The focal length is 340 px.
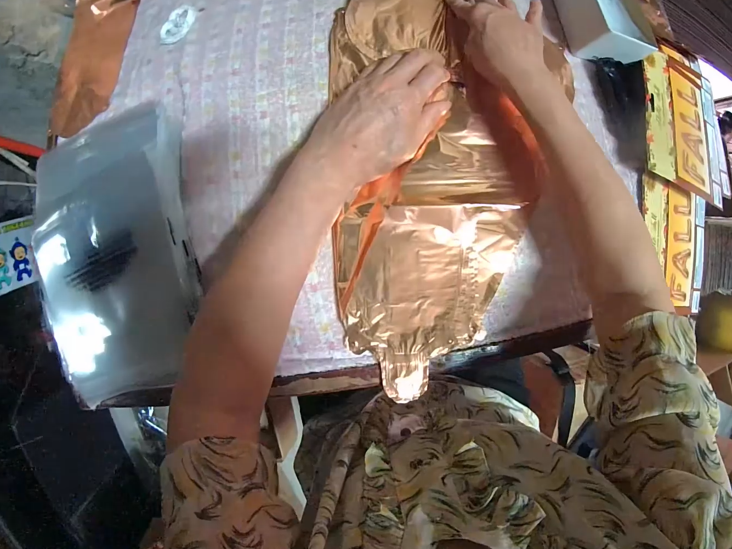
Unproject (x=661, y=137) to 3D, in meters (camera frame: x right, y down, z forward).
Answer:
(0.339, -0.172, 0.259)

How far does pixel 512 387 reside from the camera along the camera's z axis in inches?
18.26

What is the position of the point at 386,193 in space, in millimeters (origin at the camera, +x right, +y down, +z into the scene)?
(17, -71, 291)

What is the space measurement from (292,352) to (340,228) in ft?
0.39

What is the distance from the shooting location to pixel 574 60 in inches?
11.42

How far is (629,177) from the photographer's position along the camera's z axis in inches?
12.01

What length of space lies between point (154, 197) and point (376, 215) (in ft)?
0.71

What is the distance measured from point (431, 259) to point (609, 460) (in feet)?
0.78

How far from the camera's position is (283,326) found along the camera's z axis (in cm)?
26.0

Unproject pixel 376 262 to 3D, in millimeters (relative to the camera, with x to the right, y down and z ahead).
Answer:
(10, -11, 303)

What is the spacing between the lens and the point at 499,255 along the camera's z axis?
1.015 ft

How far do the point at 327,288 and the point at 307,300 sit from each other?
0.02 m

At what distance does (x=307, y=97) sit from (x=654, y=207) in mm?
420

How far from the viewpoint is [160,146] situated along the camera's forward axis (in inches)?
10.87

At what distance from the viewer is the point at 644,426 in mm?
164

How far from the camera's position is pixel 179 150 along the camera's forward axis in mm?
278

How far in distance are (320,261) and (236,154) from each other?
0.13 m

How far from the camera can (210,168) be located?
0.941 ft
